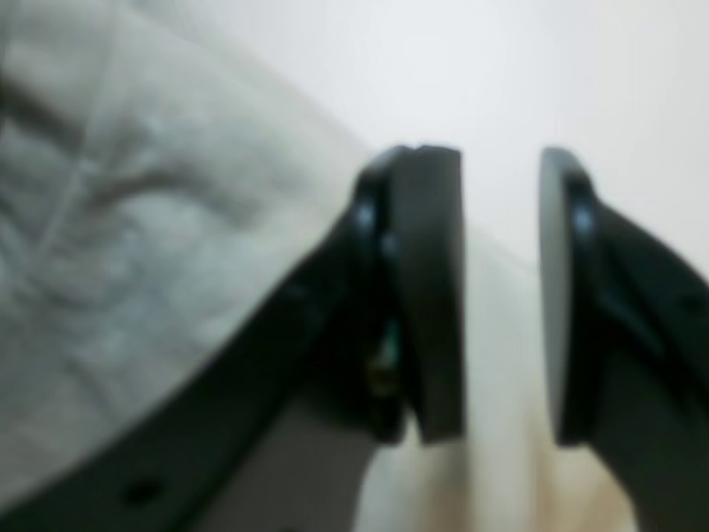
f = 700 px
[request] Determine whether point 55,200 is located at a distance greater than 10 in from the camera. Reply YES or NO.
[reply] NO
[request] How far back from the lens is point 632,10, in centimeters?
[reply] 22.3 cm
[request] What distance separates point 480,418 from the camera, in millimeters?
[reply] 204 mm
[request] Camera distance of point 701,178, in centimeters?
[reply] 21.1 cm
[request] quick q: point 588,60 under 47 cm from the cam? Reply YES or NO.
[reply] YES
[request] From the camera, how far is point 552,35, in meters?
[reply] 0.225 m
